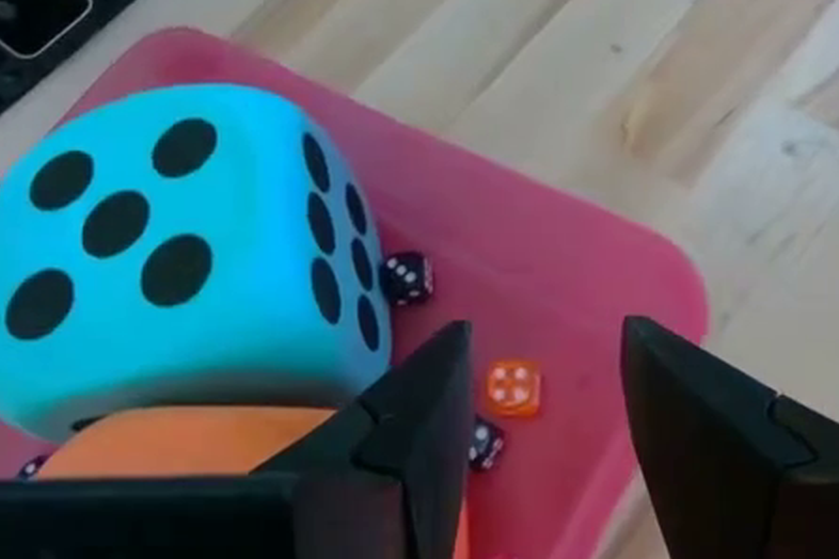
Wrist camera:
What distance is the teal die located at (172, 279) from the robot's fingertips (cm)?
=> 8.5 cm
